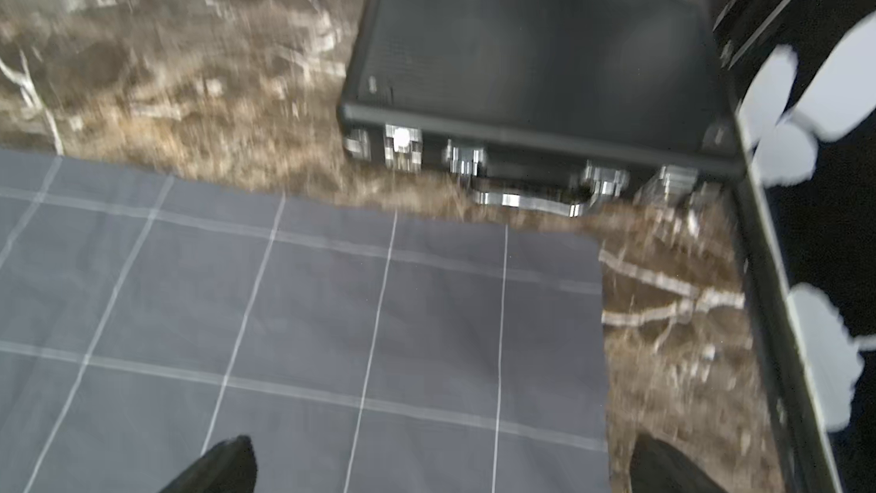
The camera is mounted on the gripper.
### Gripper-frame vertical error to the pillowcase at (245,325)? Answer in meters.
0.086 m down

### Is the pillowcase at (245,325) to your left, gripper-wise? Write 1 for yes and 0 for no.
1

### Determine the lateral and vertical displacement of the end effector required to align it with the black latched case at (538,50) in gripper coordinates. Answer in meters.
0.077 m right; 0.066 m up

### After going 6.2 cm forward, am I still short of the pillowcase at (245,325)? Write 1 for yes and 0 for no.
1

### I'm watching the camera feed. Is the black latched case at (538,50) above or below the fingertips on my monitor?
above

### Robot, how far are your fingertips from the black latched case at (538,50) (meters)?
0.292 m

